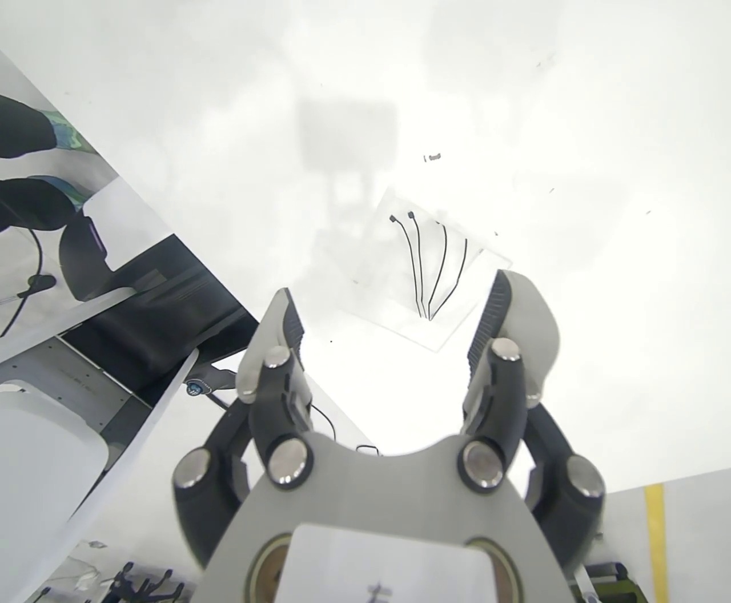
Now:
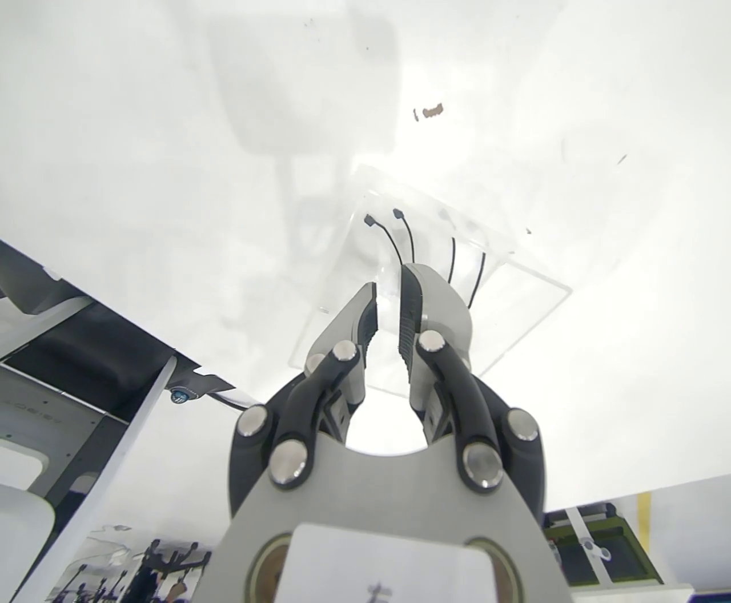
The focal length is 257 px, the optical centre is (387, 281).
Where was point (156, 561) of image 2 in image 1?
[125, 588]
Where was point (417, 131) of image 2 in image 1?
[423, 168]
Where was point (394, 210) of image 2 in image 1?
[409, 212]
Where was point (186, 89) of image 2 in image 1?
[297, 138]
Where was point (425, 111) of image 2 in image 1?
[430, 156]
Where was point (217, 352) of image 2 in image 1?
hidden
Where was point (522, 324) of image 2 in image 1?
hidden
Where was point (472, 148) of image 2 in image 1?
[457, 178]
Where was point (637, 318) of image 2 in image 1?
[580, 305]
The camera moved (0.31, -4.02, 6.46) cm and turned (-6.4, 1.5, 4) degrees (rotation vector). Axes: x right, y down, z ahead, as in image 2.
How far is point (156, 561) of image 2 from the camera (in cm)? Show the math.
Same point in image 1: (125, 588)
Lens distortion: too large to triangulate
Estimated depth ~ 258.9 cm
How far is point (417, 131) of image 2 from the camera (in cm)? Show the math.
Same point in image 1: (423, 168)
Lens distortion: small
With the camera's turn undone = (423, 168) rotated by (6.4, -1.5, -4) degrees = (409, 130)
Parallax in x = 409 - 417 = -8 px, too small to triangulate
Estimated depth ~ 10.8 cm
